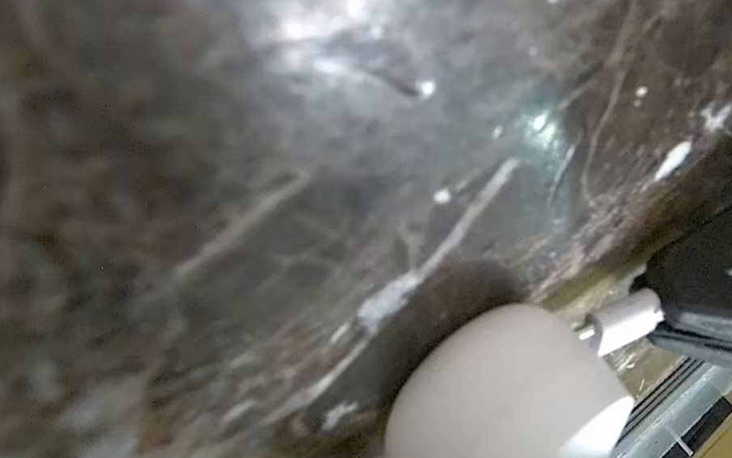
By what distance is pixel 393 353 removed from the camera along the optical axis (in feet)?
0.274

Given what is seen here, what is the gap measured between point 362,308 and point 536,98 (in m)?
0.033

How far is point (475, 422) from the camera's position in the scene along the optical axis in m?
0.078

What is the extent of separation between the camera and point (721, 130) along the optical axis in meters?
0.100

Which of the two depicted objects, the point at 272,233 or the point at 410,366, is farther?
the point at 410,366

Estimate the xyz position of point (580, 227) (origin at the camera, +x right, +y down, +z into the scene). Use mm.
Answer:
(38, 0, 92)

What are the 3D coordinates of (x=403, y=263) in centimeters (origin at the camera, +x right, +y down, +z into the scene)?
(0.5, 0.4, 6.9)

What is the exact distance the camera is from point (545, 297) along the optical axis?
10.3 cm

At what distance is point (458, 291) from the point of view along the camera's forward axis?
0.270ft

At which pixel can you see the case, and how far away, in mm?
(495, 441), 76 mm

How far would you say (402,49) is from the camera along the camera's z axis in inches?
1.87

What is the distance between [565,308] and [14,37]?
4.08 inches

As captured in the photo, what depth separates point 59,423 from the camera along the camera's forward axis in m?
0.057

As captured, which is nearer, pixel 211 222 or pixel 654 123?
pixel 211 222

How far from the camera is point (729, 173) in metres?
0.120

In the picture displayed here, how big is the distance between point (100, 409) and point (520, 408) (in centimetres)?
5.0

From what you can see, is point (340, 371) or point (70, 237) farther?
point (340, 371)
